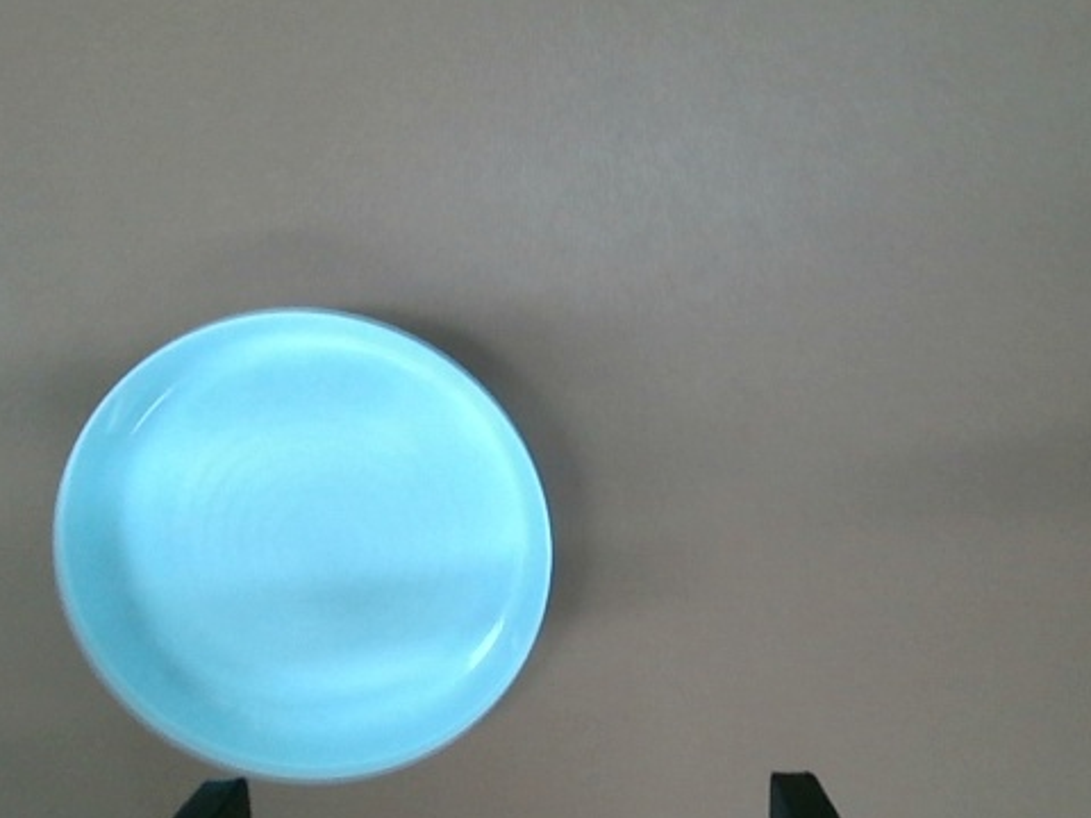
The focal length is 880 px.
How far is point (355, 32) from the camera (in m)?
0.31
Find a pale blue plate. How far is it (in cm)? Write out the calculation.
Pixel: (303, 557)
Endpoints: (55, 546), (548, 546)
Size in the image = 548 - 55 = 493 px
Physical size ≈ 18.9 cm
Distance = focal length × physical size / size in the image = 880 × 18.9 / 493 = 33.7 cm
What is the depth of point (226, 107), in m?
0.31
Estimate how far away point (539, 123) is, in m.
0.32
